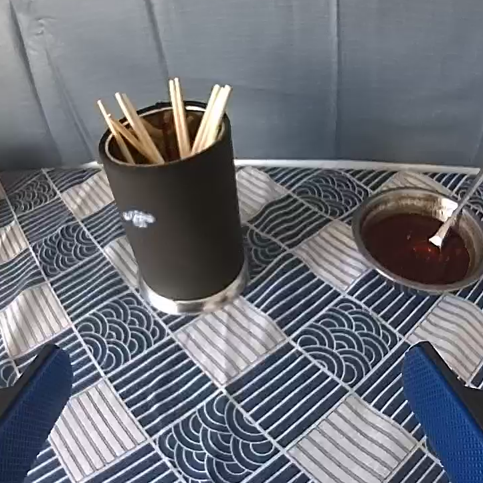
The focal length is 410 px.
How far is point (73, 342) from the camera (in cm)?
36.4
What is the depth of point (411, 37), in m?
0.38
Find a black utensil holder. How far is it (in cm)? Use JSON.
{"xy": [178, 211], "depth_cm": 30.7}
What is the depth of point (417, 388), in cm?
10.2
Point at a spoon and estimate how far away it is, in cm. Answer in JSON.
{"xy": [446, 226], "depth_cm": 38.7}
